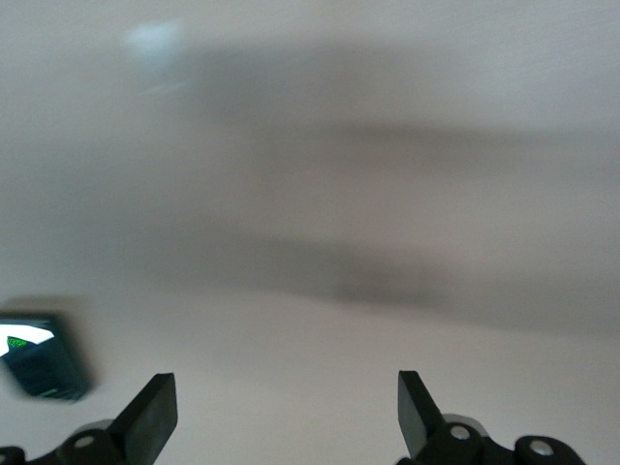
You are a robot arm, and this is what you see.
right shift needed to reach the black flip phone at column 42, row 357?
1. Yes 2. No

2.

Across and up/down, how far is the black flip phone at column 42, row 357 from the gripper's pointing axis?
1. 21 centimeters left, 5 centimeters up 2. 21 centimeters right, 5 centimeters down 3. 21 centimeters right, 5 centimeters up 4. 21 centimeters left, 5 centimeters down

4.

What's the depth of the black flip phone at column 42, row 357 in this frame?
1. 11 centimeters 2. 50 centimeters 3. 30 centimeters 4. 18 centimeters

3.

